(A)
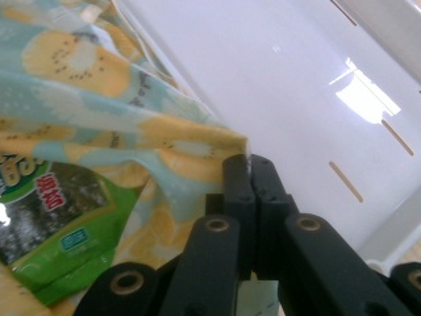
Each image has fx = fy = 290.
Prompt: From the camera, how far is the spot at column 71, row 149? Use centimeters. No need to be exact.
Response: Depth: 14cm.

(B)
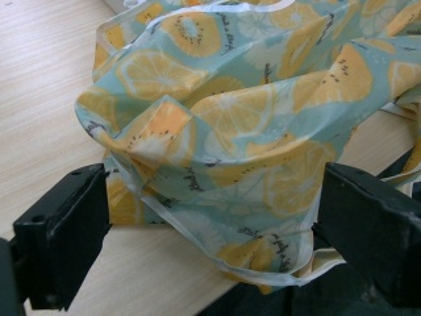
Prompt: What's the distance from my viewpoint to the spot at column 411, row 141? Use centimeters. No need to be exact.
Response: 25cm.

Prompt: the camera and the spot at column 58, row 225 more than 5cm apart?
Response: yes

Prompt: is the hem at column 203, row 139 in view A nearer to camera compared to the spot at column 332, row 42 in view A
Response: yes

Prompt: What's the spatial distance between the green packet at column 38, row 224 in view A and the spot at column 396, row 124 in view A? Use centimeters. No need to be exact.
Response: Straight line: 26cm.

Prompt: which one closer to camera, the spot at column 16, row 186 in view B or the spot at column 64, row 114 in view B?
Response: The spot at column 16, row 186 in view B, it seems.

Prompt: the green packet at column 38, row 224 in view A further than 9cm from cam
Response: yes

